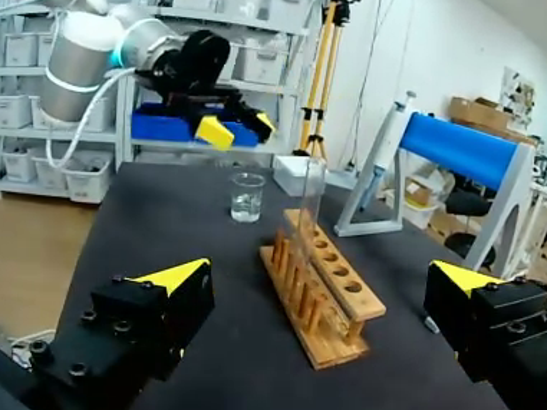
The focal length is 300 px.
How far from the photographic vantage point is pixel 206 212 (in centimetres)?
62.0

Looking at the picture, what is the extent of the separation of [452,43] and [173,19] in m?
2.997

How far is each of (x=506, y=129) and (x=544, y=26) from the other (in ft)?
5.590

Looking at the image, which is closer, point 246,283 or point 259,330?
point 259,330

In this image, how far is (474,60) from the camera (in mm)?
2847

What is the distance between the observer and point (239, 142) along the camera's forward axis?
1.937 metres

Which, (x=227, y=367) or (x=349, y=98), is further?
(x=349, y=98)

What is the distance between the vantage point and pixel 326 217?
26.38 inches

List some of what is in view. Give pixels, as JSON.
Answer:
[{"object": "small clear glass beaker", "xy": [244, 198]}]

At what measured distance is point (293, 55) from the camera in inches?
82.63

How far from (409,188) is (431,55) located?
1.648 meters

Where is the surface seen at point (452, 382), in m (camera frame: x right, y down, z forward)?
(0.197, 0.224, 0.269)

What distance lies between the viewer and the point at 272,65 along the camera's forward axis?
178.0 cm

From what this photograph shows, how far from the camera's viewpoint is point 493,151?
31.9 centimetres

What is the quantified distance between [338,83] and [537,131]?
4411mm

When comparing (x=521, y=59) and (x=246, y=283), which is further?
(x=521, y=59)

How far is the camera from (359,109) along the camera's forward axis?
2.703 m

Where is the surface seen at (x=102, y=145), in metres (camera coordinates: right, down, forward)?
(-1.310, -0.389, 2.003)
